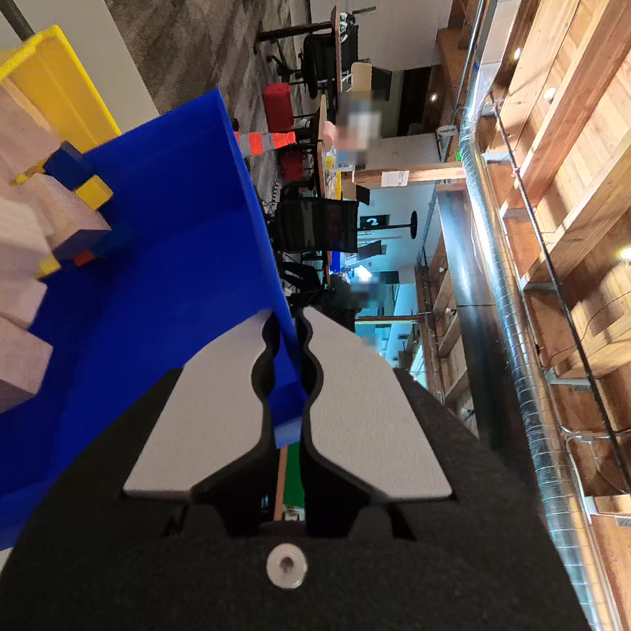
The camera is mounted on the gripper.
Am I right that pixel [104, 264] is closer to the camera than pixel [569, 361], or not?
Yes.
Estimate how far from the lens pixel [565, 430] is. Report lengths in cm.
340
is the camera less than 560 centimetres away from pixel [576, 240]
Yes.
